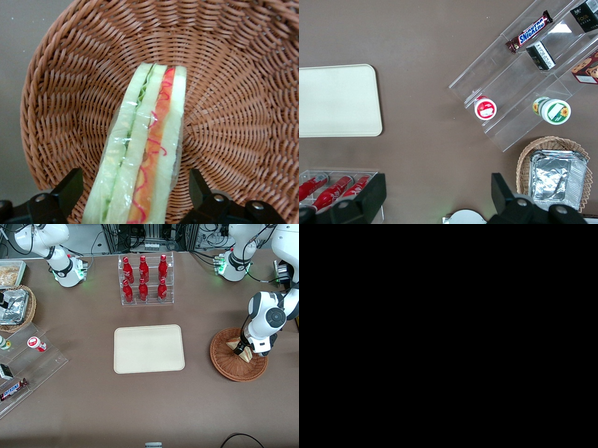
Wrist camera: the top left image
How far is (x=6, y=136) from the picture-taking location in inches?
9.19

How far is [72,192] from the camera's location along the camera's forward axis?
0.422ft

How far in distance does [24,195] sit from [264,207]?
0.286 m

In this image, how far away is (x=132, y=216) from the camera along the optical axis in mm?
107

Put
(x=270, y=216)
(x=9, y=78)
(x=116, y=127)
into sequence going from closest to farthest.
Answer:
(x=270, y=216) → (x=116, y=127) → (x=9, y=78)

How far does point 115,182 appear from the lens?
0.114 meters

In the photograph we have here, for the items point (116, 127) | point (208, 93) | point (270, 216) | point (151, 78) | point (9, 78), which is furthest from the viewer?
point (9, 78)

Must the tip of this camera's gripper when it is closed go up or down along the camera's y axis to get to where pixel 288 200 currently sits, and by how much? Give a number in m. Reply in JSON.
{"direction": "down", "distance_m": 0.032}

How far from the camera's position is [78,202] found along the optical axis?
0.653ft

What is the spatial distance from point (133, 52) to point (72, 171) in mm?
130

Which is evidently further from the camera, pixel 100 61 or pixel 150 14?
pixel 100 61

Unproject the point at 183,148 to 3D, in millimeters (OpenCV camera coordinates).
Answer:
(37, 39, 206)

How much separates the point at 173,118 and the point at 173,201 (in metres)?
0.131

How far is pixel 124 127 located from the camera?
135mm

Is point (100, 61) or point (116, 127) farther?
point (100, 61)

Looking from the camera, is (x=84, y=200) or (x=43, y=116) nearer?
(x=43, y=116)

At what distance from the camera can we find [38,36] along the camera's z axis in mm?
208

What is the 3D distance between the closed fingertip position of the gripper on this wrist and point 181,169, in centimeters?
7.1

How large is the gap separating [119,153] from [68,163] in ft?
0.363

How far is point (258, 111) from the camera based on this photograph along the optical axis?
0.628 feet

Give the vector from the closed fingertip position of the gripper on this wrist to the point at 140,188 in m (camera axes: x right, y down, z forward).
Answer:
(0.006, -0.006, -0.049)

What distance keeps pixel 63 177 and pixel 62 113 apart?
0.070m

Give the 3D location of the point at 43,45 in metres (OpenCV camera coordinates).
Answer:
(-0.093, -0.060, 0.156)

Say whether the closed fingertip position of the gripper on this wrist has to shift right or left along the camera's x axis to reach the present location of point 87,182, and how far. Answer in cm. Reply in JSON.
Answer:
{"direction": "left", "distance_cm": 6.2}

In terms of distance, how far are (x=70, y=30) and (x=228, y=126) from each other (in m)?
0.181

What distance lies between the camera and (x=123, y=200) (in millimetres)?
109

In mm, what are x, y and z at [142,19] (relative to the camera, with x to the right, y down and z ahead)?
(-8, -93, 176)
